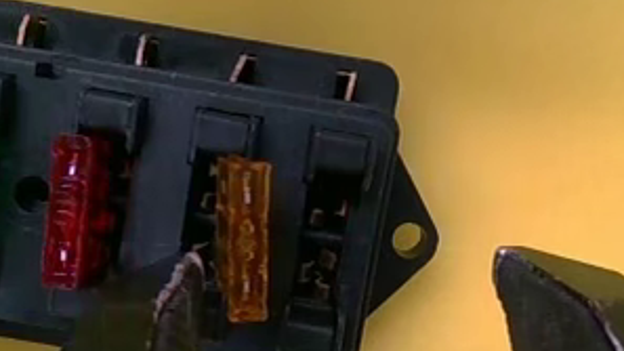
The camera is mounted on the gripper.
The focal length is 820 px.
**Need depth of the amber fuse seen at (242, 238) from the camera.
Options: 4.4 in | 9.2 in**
4.4 in

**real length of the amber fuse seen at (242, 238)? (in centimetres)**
2.3 cm

